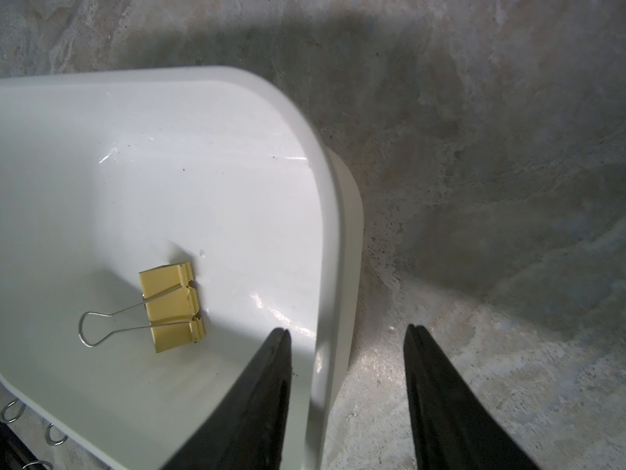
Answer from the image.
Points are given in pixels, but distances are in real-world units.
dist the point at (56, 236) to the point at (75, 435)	134 millimeters
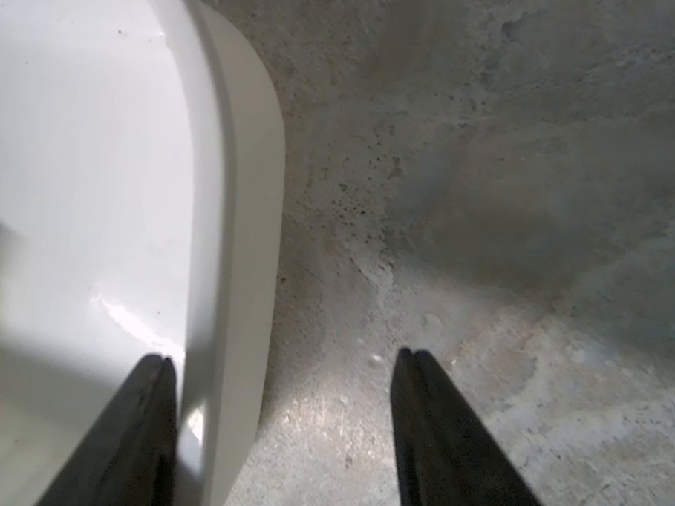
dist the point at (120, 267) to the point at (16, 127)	55 millimeters
